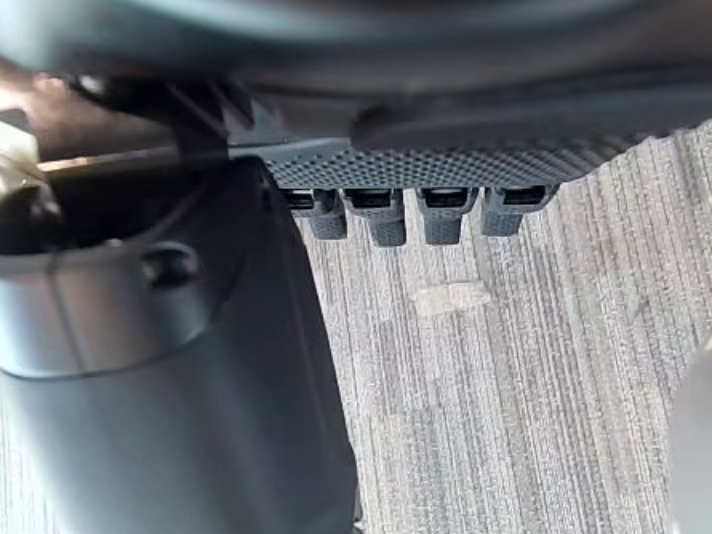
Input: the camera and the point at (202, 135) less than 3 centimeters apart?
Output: No.
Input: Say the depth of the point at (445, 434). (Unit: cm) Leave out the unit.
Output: 65.5
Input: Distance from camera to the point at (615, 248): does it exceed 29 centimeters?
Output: Yes.
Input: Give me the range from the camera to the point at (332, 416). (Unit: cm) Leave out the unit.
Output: 7.0
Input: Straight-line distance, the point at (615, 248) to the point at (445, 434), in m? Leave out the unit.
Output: 0.333
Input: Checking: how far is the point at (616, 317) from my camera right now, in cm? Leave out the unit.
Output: 56.7
